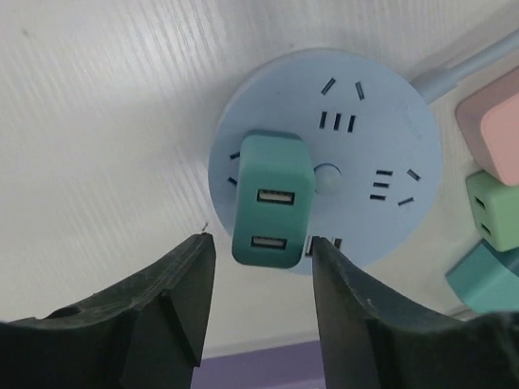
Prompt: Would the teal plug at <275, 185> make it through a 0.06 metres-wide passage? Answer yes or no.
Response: yes

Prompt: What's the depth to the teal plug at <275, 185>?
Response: around 12.5 centimetres

